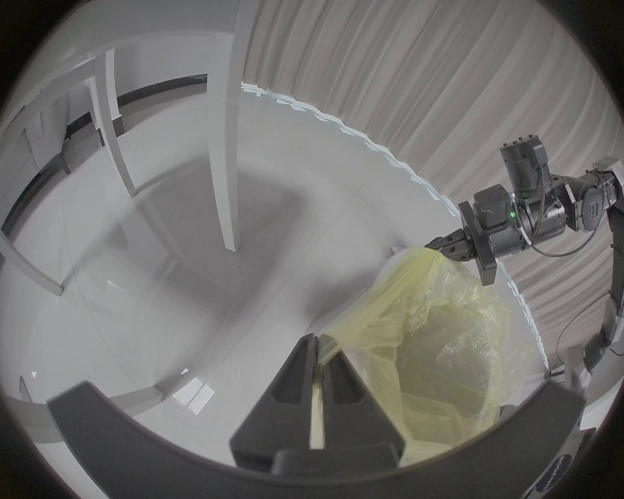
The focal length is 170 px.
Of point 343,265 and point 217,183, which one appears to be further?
point 343,265

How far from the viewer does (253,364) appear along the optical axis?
0.841 ft

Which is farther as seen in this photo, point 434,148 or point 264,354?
point 434,148

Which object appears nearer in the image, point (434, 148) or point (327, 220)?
point (327, 220)

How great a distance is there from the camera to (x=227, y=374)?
0.233 m

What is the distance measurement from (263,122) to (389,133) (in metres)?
0.811

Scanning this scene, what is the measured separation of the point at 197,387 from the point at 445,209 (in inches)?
55.36

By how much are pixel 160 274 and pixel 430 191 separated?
1.415 meters

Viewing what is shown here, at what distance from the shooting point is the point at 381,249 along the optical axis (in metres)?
0.505

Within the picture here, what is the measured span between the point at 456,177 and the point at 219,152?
4.347 ft

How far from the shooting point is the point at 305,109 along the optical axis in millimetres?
1070

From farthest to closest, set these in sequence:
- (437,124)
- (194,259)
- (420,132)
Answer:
(420,132)
(437,124)
(194,259)

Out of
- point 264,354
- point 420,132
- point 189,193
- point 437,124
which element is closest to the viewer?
point 264,354

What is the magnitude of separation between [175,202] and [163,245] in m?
0.134

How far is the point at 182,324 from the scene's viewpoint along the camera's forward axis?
0.812 feet

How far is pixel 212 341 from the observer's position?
25.3 cm

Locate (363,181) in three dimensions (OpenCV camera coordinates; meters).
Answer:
(0.228, -0.301, 0.690)

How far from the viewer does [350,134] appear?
1021mm

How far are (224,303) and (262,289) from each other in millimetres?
80

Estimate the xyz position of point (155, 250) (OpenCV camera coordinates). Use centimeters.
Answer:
(-34.4, 0.0, 28.9)

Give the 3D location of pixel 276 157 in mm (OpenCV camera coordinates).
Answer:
(-133, -354, 585)

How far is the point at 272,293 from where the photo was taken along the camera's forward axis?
33.6 centimetres

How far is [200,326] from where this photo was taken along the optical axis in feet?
0.845
